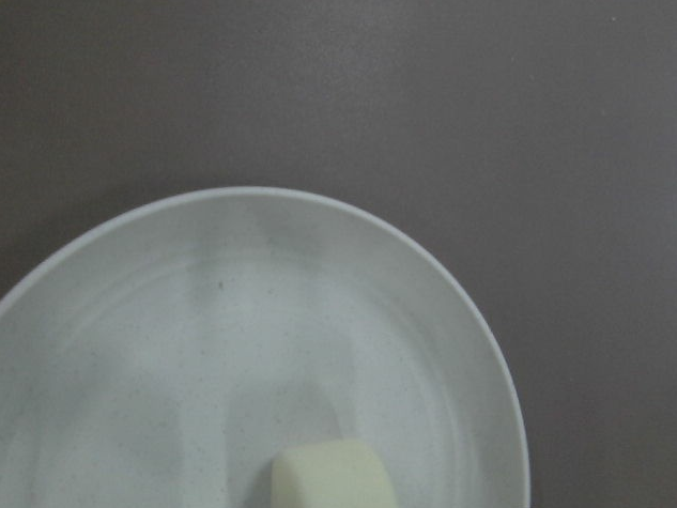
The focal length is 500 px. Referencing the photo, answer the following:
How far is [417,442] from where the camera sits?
20.4cm

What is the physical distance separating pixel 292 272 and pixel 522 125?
0.490ft

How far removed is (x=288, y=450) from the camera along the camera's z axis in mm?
182

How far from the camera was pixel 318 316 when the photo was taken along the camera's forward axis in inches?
7.82

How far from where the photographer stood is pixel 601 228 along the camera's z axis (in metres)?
0.265

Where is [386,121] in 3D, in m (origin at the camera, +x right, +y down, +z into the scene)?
(0.022, -0.061, 0.228)

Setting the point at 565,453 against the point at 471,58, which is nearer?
the point at 565,453

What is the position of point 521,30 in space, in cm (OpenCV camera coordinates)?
(10.0, -12.2, 27.2)

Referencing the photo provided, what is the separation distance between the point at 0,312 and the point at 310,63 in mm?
152

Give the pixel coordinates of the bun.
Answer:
[329, 477]

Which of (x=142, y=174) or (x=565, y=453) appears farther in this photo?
(x=565, y=453)

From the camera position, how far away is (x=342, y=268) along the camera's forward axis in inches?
7.82

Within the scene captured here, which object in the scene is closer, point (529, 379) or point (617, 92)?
point (529, 379)

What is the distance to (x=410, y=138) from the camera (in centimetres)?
23.1

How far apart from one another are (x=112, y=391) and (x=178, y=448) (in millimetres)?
30

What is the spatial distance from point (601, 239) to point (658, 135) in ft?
0.297

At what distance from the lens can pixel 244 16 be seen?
8.32 inches

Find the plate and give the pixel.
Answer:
(212,350)

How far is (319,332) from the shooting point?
0.198m
